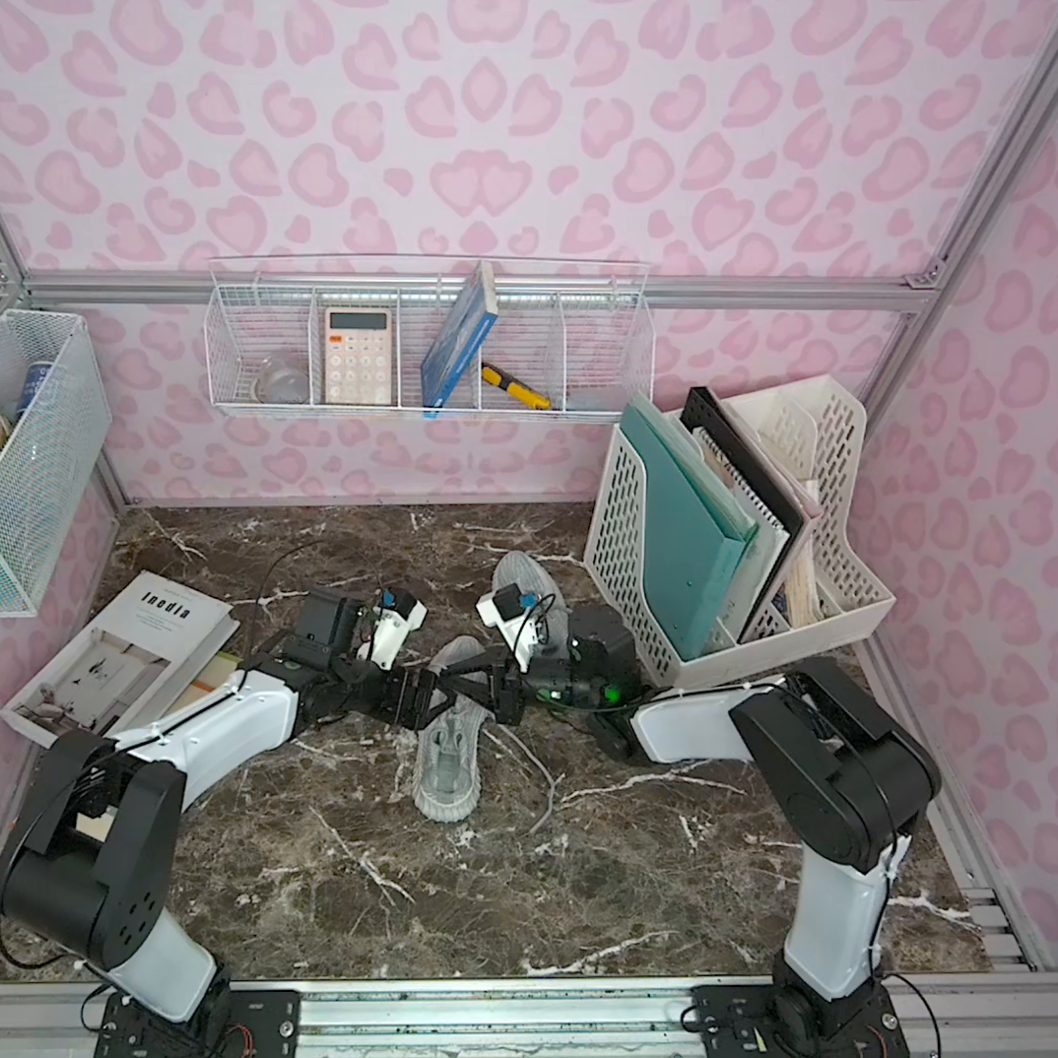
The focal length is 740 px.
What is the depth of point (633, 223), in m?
0.931
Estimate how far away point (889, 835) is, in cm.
51.3
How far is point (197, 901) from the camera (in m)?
0.837
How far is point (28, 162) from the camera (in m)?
0.860
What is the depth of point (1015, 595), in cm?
88.4
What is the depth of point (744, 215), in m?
0.920
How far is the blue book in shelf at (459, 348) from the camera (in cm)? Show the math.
Real span ≈ 19.3 cm
Edges: (423, 412), (495, 284)
Apparent span = √((495 − 423)² + (412 − 284)²) = 147 px
Distance from the camera = focal length × real span / apparent span = 740 × 19.3 / 147 = 97.2 cm
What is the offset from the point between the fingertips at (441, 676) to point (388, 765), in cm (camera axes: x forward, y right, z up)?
6.1, -6.7, -12.3
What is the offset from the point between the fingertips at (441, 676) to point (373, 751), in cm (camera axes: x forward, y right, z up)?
7.4, -8.7, -10.8
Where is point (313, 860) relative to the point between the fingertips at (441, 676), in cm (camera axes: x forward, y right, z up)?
-1.5, -15.0, -21.3
